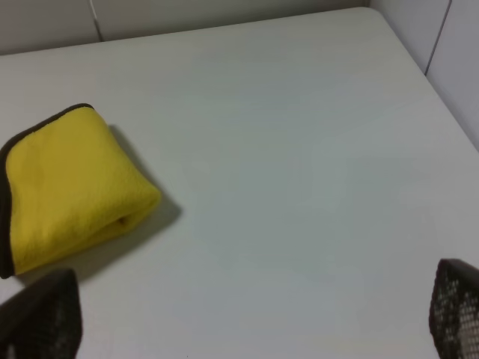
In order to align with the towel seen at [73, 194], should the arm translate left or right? Left.
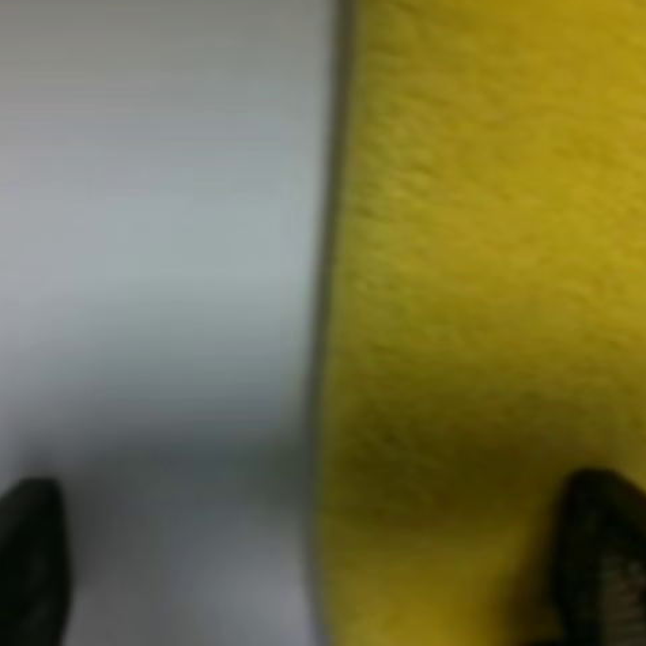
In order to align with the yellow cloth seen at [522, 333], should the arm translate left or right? Right.
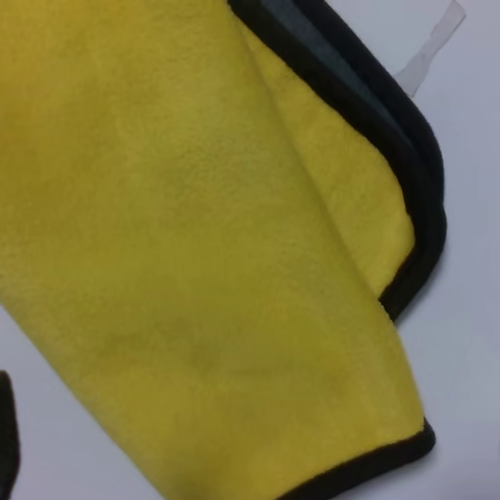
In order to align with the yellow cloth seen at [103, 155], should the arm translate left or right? Left.
